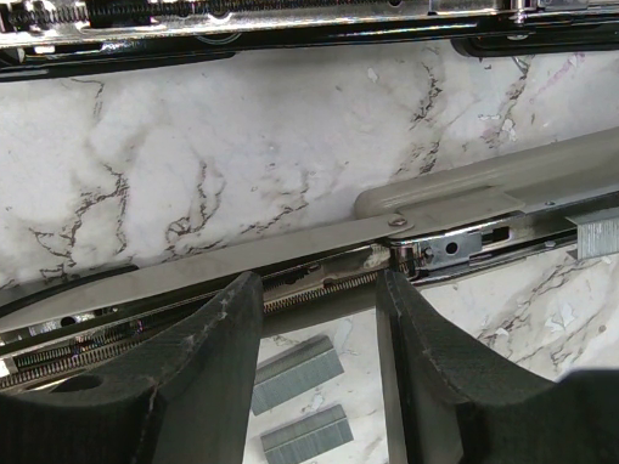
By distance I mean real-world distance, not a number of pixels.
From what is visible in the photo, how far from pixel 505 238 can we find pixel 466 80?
0.05 meters

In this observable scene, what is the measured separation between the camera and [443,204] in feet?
0.56

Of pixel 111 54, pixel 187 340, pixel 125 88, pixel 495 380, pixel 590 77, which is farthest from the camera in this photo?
pixel 590 77

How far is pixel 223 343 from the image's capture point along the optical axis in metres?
0.10

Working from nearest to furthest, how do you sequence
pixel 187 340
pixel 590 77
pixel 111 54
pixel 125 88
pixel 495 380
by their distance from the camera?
pixel 495 380 < pixel 187 340 < pixel 111 54 < pixel 125 88 < pixel 590 77

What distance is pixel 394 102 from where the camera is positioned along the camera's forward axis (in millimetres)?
169

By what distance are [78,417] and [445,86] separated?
0.15 m

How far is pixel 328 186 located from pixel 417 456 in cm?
10.5

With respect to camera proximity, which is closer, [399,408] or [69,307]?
[399,408]

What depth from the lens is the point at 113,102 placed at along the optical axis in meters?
0.15

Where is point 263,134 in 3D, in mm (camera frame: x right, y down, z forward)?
(-14, -30, 163)

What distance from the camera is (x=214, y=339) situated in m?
0.10

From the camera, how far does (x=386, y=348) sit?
5.06 inches

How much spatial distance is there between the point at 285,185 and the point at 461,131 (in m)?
0.06

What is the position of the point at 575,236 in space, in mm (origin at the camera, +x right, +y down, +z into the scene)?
(87, 1, 166)

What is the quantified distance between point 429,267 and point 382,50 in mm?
70

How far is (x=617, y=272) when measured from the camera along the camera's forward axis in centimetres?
22.0

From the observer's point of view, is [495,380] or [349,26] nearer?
[495,380]

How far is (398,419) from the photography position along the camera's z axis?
104 millimetres

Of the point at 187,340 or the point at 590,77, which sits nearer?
the point at 187,340

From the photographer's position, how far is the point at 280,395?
0.19 meters

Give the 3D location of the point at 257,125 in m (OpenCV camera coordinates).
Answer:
(-0.016, -0.033, 0.161)

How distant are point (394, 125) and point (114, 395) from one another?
13.0cm
